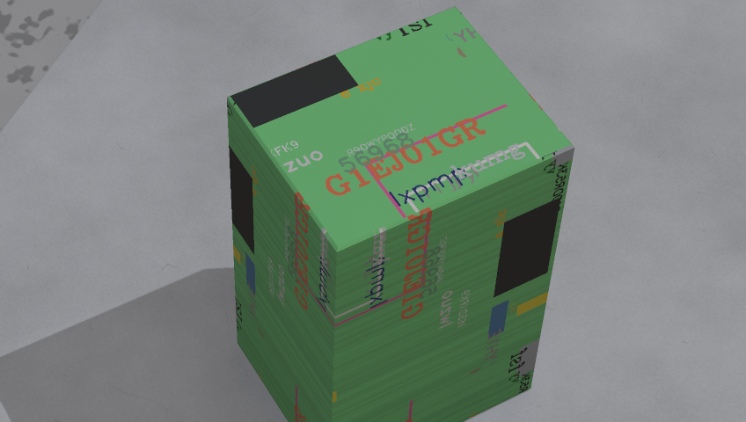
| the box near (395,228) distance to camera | 18.7in |
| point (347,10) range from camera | 27.2in |
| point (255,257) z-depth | 21.1in |
